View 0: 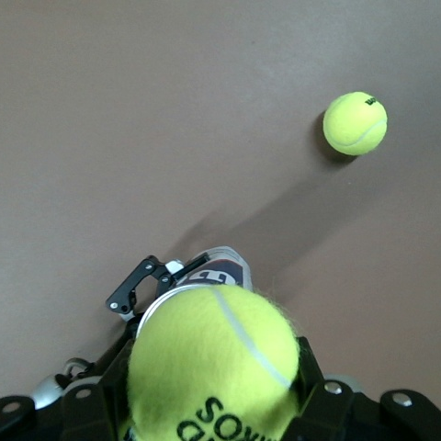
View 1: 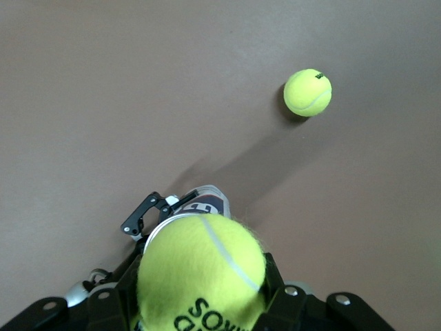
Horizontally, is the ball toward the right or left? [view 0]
right
